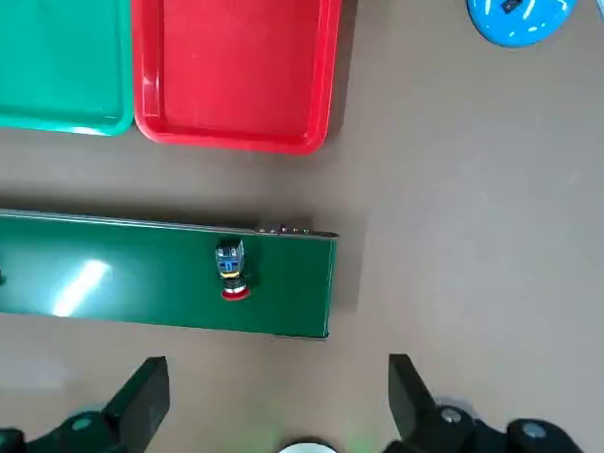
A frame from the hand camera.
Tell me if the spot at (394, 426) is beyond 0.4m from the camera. yep
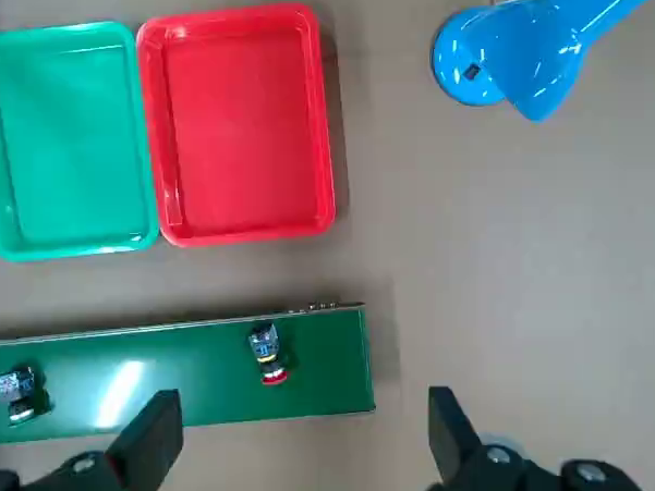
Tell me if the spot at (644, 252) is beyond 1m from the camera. nope
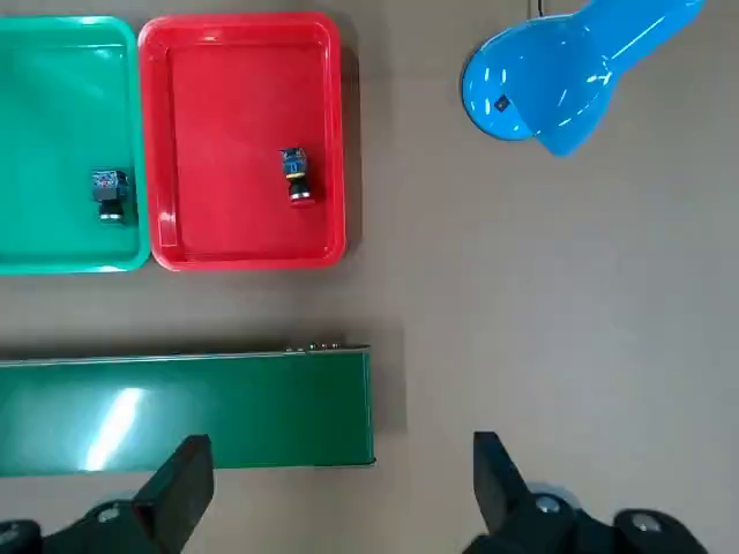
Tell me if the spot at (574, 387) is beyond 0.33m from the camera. yep
